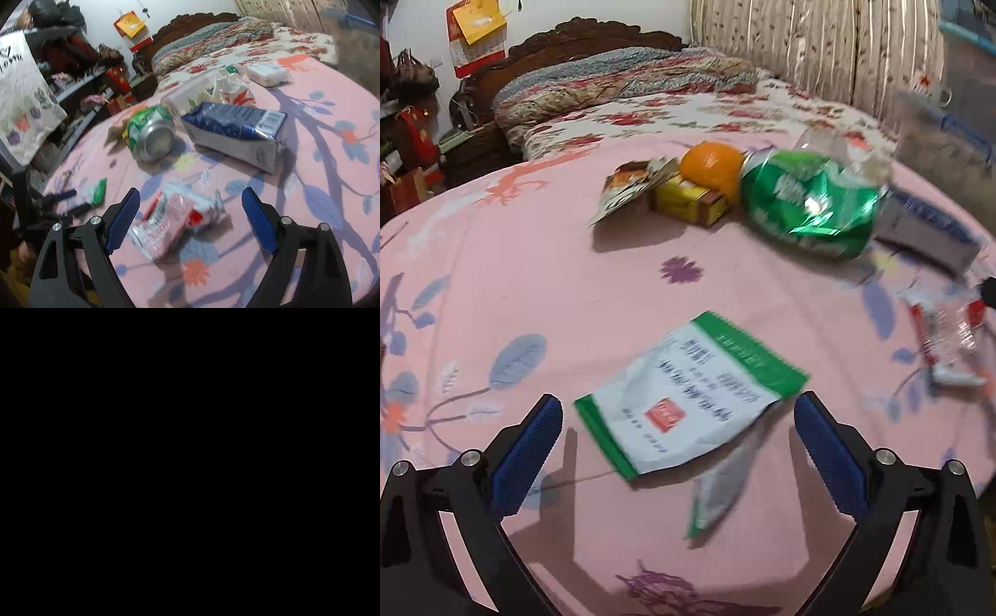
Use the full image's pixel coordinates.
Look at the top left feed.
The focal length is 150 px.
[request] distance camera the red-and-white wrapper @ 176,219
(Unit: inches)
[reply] It's roughly 5 inches from the lens.
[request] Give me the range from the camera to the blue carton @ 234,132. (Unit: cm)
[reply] 14 centimetres from the camera.
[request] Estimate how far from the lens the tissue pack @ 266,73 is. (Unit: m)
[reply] Roughly 0.24 metres.
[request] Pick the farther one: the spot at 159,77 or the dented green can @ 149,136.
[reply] the spot at 159,77
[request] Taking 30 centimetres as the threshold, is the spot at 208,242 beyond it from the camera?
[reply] nope
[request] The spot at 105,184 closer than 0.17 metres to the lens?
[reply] nope
